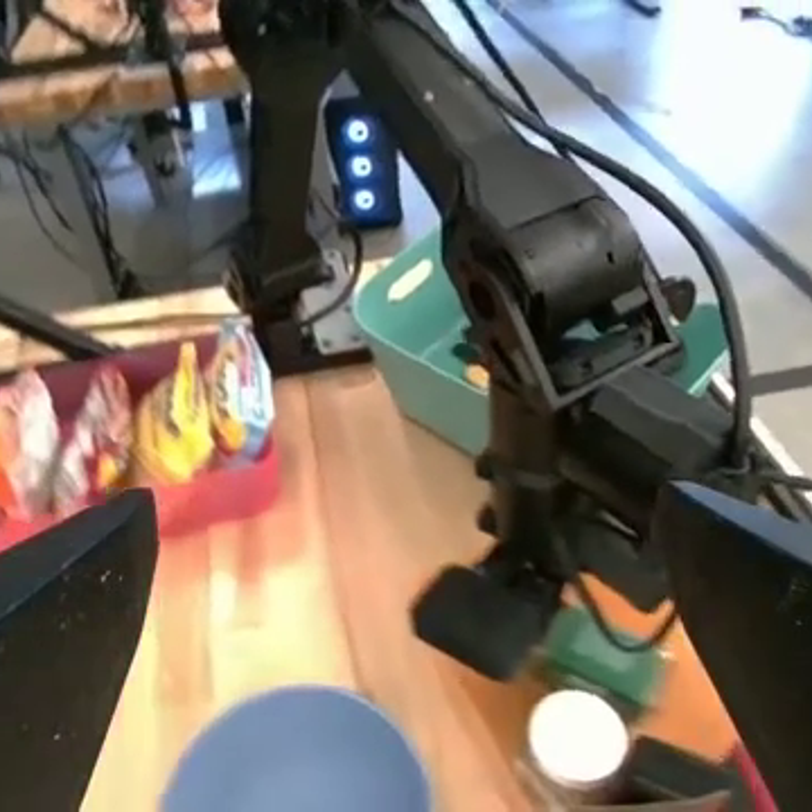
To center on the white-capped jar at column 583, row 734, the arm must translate right.
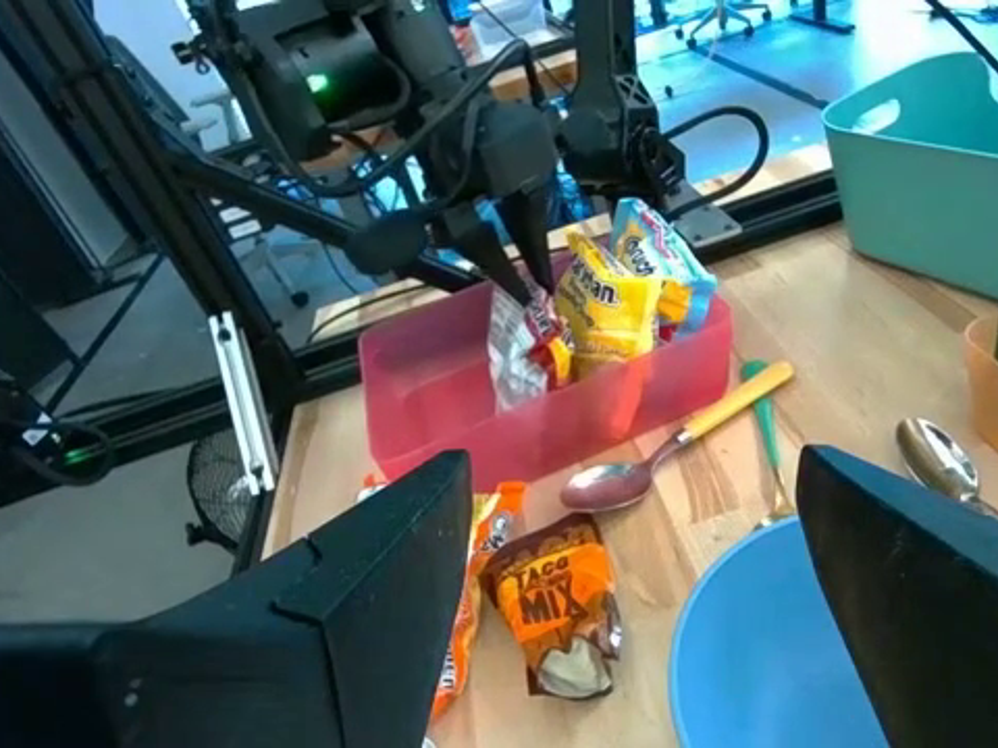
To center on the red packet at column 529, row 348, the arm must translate left.
